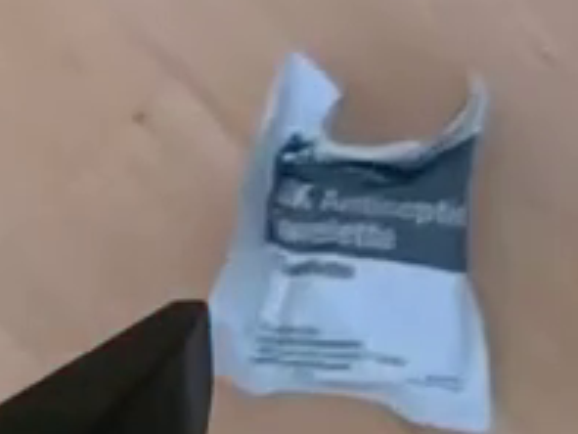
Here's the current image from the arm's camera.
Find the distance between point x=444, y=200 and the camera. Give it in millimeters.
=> Approximately 138 millimeters
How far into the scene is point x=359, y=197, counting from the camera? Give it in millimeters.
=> Approximately 140 millimeters
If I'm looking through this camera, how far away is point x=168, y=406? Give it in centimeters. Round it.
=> Approximately 9 centimeters
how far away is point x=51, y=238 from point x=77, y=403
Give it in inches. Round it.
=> Approximately 3 inches
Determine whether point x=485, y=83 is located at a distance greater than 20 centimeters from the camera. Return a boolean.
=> False
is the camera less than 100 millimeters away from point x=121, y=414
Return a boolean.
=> True
